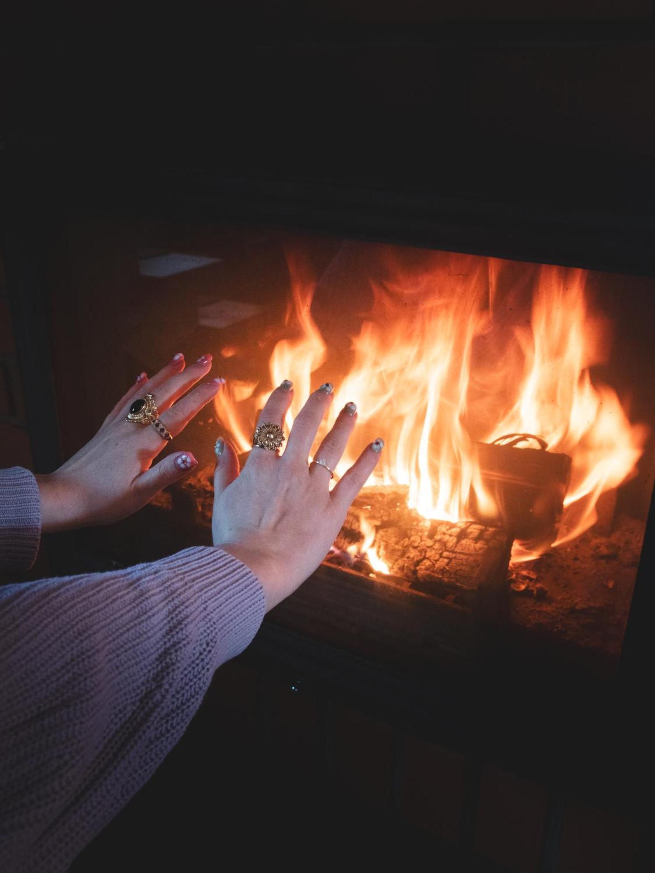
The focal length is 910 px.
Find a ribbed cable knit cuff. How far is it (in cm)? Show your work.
Location: (222, 594)
Endpoints: (190, 548), (251, 640)
Span in pixels = √((251 - 190)² + (640 - 548)²) = 110 px
Physical span ≈ 8.3 cm
Depth = focal length · physical span / span in pixels = 910 · 8.3 / 110 = 68.7 cm
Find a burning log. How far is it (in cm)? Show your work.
Location: (422, 548)
Endpoints: (345, 524), (505, 574)
Span in pixels = √((505 - 345)² + (574 - 524)²) = 168 px
Physical span ≈ 19.9 cm
Depth = focal length · physical span / span in pixels = 910 · 19.9 / 168 = 107.8 cm
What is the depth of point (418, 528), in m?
1.084
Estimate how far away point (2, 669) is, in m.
0.572
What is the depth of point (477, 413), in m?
0.998
